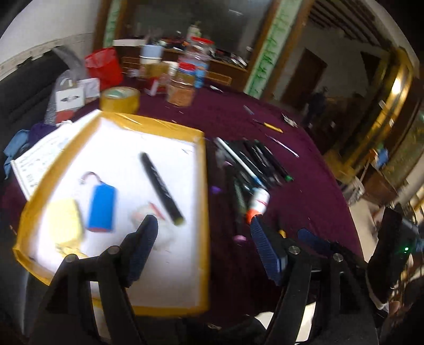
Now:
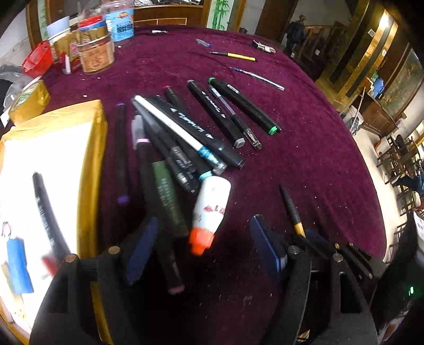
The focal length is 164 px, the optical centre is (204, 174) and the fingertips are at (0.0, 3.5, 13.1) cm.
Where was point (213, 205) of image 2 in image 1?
[262, 200]
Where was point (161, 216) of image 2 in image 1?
[235, 201]
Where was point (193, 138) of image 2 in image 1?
[250, 169]
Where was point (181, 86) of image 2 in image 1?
[238, 140]
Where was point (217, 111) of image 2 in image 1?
[260, 160]
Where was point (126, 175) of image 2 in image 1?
[213, 179]
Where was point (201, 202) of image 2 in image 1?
[256, 198]
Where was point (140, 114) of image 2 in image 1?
[220, 149]
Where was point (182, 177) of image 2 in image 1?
[245, 186]
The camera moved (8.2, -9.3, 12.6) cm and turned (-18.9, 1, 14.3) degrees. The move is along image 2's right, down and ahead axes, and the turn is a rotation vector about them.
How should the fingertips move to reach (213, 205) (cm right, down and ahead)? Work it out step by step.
Same point in image 1: (262, 200)
Lens distortion: small
Without the rotation = (262, 200) rotated by (18.9, -1, -14.3) degrees = (258, 131)
Disparity in y = 131 - 205 = -74 px
Pixels from centre = 131 - 174 = -43 px
Depth = (focal length × move down - pixels from centre × move ahead) / disparity = (164 × (-9.3) - (-43) × 12.6) / (-74) = (-1525.2 - (-541.8)) / (-74) = -983.4 / (-74) = 13.3 cm
Right of the camera = (x - centre x) × depth / focal length = (213 - 204) × 13.3 / 164 = 0.7 cm
Down from the camera = (y - centre y) × depth / focal length = (205 - 174) × 13.3 / 164 = 2.5 cm
Offset = (right, down, depth) - fingertips = (0.7, 2.5, 13.3) - (0.0, 3.5, 13.1) = (0.7, -1.0, 0.2) cm
Would the fingertips close on that exact spot? maybe
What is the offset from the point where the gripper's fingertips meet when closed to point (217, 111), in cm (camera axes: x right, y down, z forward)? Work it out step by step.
Same point in image 1: (260, 160)
Lens distortion: too large to triangulate
Depth by eye ≈ 20.7 cm
Right of the camera ≈ 1.8 cm
Down from the camera ≈ -8.4 cm
Offset = (right, down, depth) - fingertips = (1.8, -8.4, 20.7) - (0.0, 3.5, 13.1) = (1.8, -11.9, 7.6) cm
Would the fingertips close on that exact spot? no
